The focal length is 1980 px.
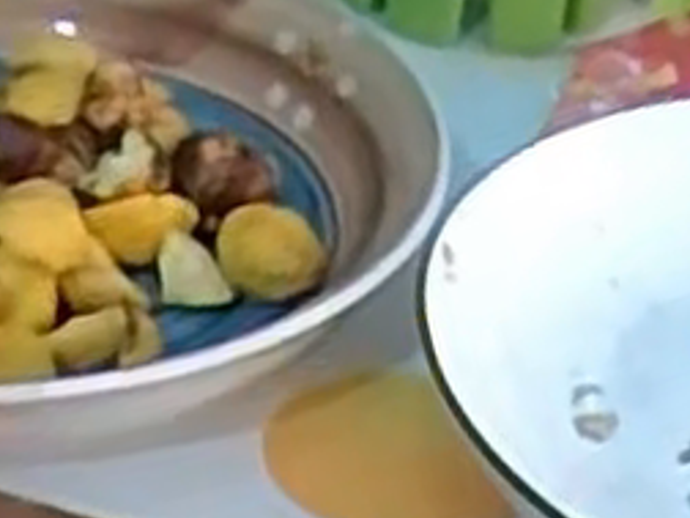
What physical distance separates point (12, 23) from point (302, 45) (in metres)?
0.078

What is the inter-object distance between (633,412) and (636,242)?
0.185 feet

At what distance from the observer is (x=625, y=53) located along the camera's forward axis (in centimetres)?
57.8

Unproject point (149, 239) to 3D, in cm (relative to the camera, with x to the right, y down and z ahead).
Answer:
(-4.2, -0.4, 44.2)

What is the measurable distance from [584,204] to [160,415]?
123mm

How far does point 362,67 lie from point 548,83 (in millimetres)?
82

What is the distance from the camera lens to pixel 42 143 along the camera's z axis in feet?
1.492

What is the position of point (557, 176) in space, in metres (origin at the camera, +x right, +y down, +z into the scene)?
(0.050, -0.019, 0.463)

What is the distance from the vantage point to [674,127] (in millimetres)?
479

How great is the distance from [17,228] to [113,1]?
11.8 cm

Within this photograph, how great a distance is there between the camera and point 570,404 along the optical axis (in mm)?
418

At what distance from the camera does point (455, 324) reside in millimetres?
416

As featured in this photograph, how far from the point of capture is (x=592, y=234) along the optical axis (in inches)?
18.16

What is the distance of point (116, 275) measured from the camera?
426mm

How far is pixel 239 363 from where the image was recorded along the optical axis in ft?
1.260

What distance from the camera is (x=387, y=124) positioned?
1.542ft

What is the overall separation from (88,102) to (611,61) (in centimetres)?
17.8

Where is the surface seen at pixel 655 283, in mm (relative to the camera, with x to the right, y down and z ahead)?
(71, 5, 453)
